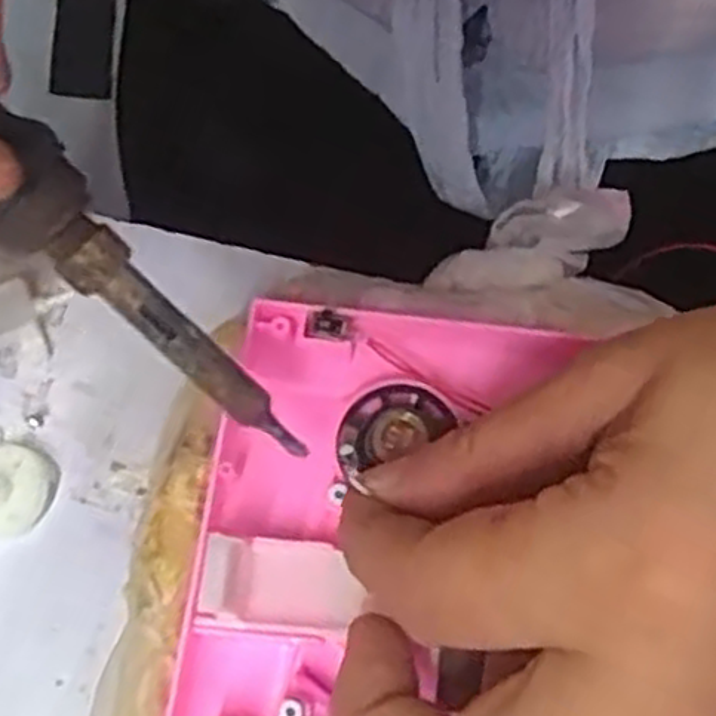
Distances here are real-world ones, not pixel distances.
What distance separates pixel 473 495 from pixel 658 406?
4.4 centimetres

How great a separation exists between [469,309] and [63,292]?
11.9 centimetres

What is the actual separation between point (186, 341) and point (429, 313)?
0.211 feet

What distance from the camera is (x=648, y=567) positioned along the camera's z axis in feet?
0.499

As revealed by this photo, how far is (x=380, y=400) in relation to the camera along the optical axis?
233 millimetres

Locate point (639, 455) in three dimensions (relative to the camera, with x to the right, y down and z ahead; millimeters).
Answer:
(47, 16, 161)

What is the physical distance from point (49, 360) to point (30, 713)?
0.088 meters

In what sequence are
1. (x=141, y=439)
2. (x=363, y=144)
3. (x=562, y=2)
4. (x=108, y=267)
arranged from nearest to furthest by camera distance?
(x=108, y=267)
(x=562, y=2)
(x=141, y=439)
(x=363, y=144)

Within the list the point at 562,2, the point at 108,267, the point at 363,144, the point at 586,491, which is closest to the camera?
the point at 586,491

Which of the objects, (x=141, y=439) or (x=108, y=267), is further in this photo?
(x=141, y=439)

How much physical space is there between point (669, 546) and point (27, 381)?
7.36 inches

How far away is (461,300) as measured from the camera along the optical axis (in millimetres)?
239

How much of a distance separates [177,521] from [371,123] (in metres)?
0.223

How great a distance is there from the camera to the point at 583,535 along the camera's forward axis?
0.158 meters

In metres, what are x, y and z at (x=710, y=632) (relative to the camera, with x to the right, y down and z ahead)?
(0.054, 0.042, 0.152)

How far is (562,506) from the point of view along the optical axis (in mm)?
163

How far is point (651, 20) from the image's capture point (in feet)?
0.843

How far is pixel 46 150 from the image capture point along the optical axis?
175 mm

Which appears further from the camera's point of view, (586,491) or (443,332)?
(443,332)

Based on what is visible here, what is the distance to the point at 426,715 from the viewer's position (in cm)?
17.6

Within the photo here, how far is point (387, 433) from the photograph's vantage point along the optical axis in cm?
22.4

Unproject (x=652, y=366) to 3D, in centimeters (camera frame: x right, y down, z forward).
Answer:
(5.5, 0.1, 18.0)
